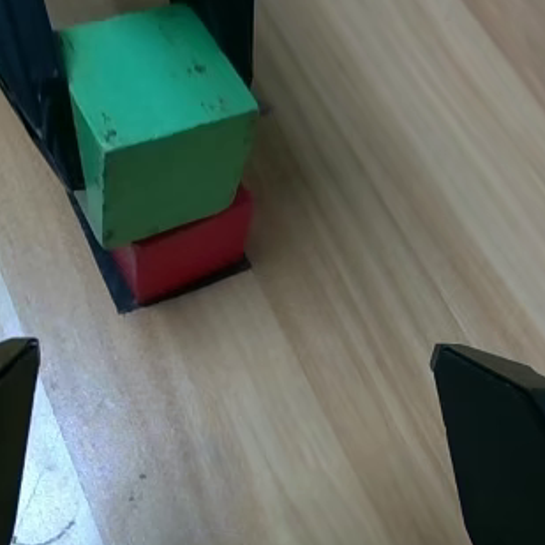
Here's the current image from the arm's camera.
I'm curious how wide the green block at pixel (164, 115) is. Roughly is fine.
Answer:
2 in
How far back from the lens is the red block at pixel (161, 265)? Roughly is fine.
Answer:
9 in
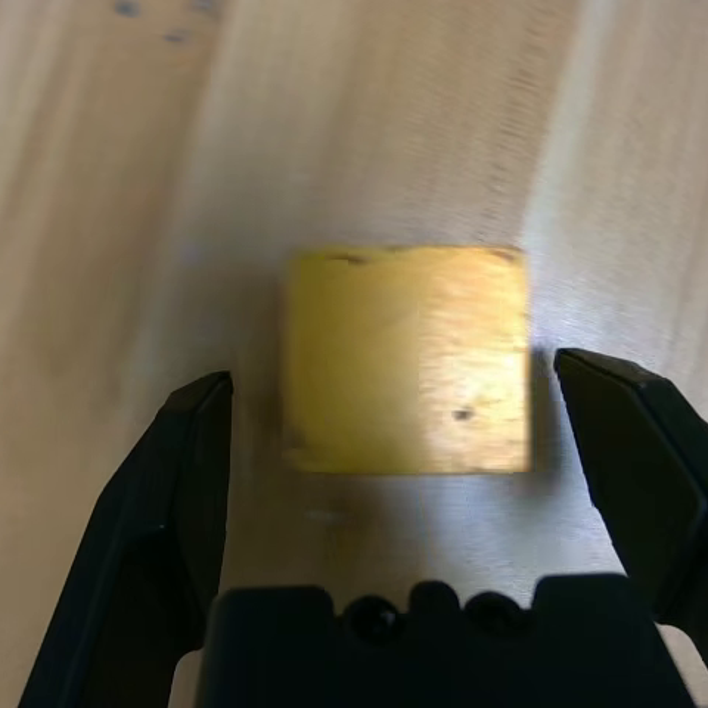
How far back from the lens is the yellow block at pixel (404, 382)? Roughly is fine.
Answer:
4 in
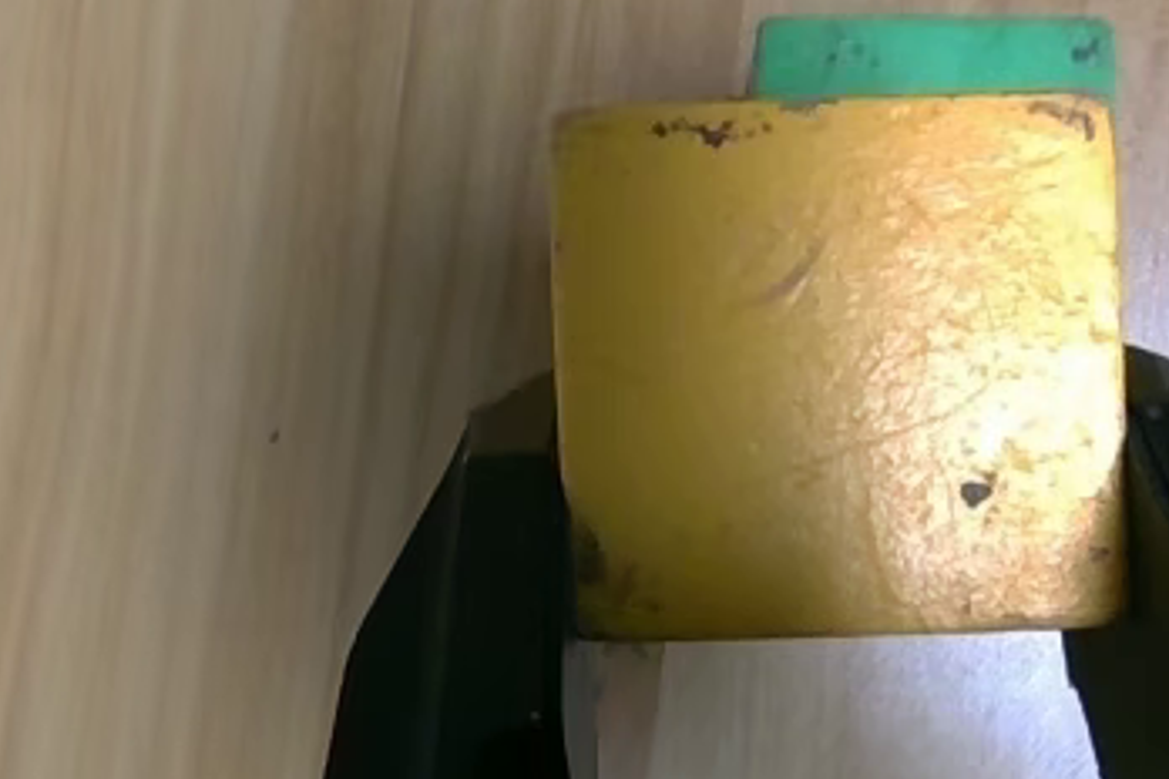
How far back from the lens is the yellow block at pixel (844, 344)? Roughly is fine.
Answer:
4 in
